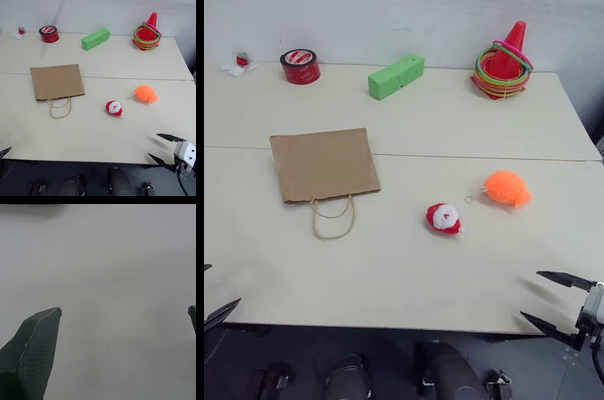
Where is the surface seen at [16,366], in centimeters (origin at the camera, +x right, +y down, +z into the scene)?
(-2.5, 1.9, 5.7)

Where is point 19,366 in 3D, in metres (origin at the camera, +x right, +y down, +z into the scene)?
(-0.024, 0.020, 0.057)

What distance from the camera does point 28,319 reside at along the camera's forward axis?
75mm

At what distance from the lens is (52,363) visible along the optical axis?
8.5cm

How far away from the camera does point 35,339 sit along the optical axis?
2.64 inches

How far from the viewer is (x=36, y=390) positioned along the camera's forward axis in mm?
66

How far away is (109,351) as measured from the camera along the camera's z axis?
0.409 feet

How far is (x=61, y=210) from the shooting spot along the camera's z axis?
0.749ft

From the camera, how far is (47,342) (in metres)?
0.079

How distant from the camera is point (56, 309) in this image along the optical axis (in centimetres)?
9.5

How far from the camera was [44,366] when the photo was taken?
0.074 meters

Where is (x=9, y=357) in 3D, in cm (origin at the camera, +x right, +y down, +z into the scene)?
(-2.8, 1.7, 6.0)
